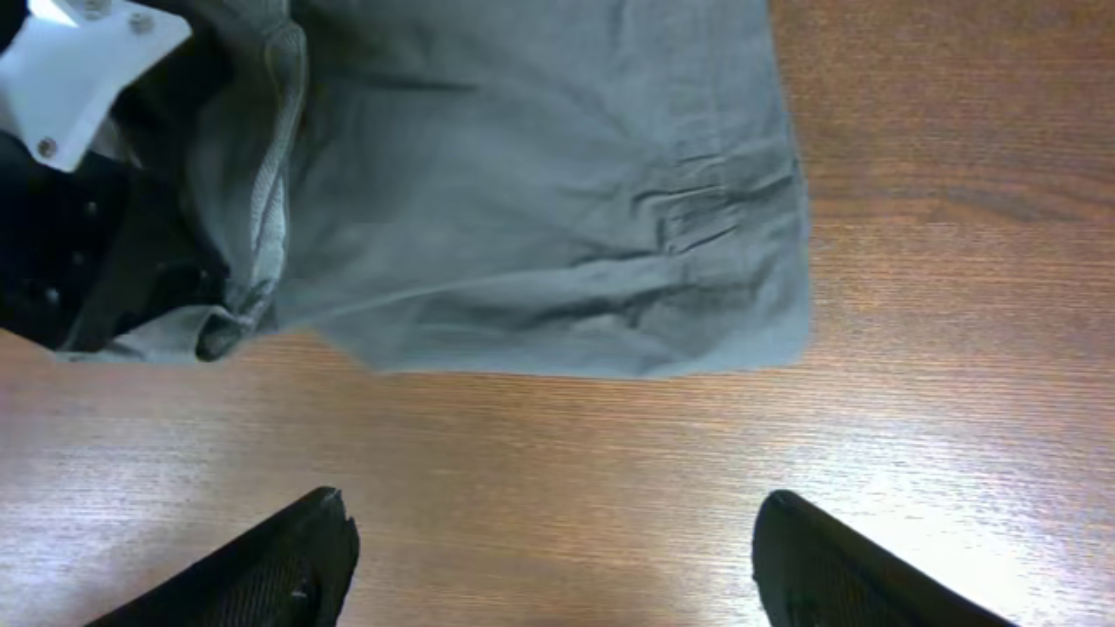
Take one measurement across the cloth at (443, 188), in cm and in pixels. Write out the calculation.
True size: about 29.0 cm
Edge pixels: (192, 188), (804, 188)
Apparent size = 804 - 192 = 612 px
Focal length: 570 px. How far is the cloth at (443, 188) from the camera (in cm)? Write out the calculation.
Depth = focal length * true size / apparent size = 570 * 29.0 / 612 = 27.0 cm
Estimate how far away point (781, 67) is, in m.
0.268
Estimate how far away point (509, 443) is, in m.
0.293
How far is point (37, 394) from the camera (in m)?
0.317
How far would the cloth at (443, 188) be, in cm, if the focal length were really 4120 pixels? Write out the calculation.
Depth = focal length * true size / apparent size = 4120 * 29.0 / 612 = 195.2 cm
